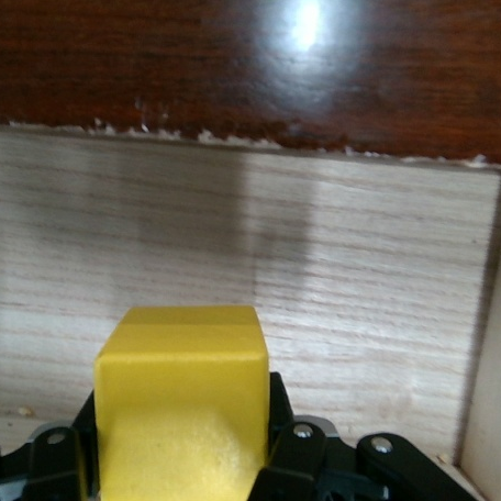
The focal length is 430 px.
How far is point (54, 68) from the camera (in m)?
0.108
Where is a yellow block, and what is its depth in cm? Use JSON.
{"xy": [182, 371], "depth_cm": 12.2}
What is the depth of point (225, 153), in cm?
19.4
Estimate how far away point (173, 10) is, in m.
0.106
